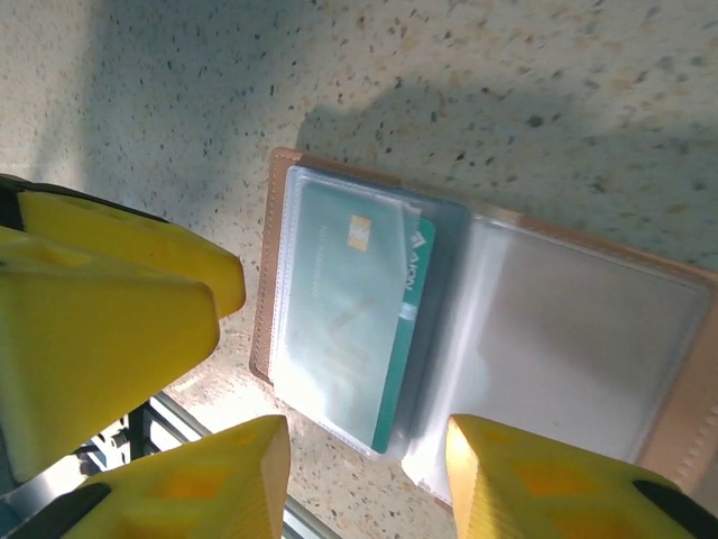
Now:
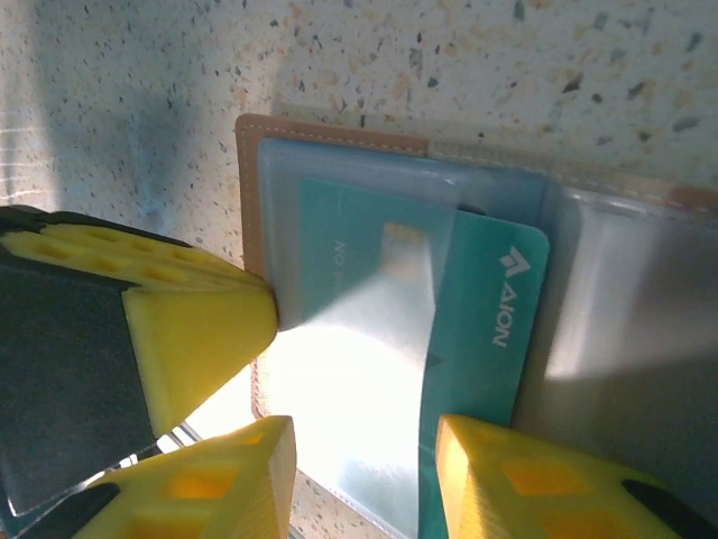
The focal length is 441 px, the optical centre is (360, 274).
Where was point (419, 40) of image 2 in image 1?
[381, 126]
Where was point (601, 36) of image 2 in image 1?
[472, 133]
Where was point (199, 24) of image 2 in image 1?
[236, 102]
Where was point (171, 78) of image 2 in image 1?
[208, 134]
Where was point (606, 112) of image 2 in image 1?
[476, 171]
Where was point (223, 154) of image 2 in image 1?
[245, 188]
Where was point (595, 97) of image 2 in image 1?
[471, 163]
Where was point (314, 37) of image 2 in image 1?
[318, 118]
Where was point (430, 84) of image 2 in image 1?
[387, 151]
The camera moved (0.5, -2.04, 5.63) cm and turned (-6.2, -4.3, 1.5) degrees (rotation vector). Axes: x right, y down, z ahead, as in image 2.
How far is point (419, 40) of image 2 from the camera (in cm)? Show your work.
In image 1: (381, 126)
Lens distortion: small
With the camera's turn undone = (381, 126) rotated by (6.2, 4.3, -1.5) degrees = (411, 69)
Disparity in y = 69 - 40 = 29 px
Pixels from centre = 69 - 274 = -205 px
Depth = (focal length * move down - pixels from centre * move ahead) / disparity = (441 * (-2.04) - (-205) * 5.63) / 29 = (-899.64 - (-1154.15)) / 29 = 254.51 / 29 = 8.8 cm
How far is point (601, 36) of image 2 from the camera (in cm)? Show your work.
In image 1: (472, 133)
Lens distortion: small
With the camera's turn undone = (472, 133) rotated by (6.2, 4.3, -1.5) degrees = (509, 71)
Disparity in x = 509 - 601 = -92 px
Pixels from centre = 509 - 360 = 149 px
Depth = (focal length * move right - pixels from centre * move ahead) / disparity = (441 * 0.5 - 149 * 5.63) / (-92) = (220.5 - 838.87) / (-92) = -618.37 / (-92) = 6.7 cm
